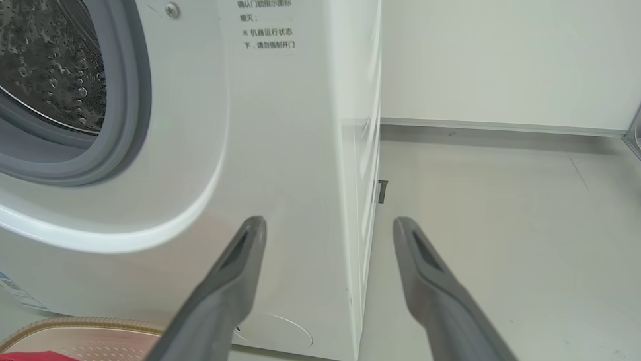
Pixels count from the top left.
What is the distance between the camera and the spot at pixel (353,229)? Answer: 27.8 cm
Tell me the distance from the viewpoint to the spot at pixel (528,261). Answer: 54.7 cm
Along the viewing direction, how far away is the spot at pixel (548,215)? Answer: 62.9 cm
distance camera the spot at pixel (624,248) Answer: 54.9 cm
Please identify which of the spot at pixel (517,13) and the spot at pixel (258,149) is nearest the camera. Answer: The spot at pixel (258,149)
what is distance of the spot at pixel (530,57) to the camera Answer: 66.8 cm
